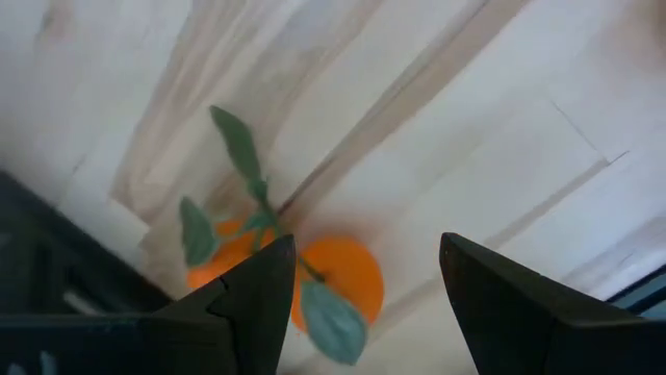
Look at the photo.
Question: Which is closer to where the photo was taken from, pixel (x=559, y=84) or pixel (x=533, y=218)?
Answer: pixel (x=559, y=84)

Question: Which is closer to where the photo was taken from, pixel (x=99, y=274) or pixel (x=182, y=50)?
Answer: pixel (x=182, y=50)

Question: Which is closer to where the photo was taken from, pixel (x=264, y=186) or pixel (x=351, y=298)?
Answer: pixel (x=351, y=298)

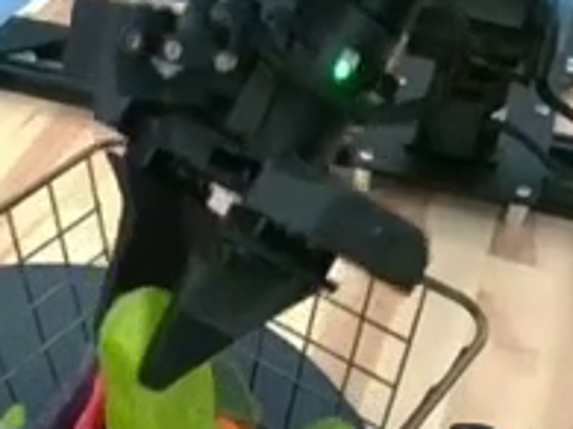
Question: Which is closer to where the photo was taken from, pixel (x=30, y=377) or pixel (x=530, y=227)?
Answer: pixel (x=30, y=377)

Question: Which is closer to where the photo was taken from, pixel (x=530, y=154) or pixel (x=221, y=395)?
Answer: pixel (x=221, y=395)

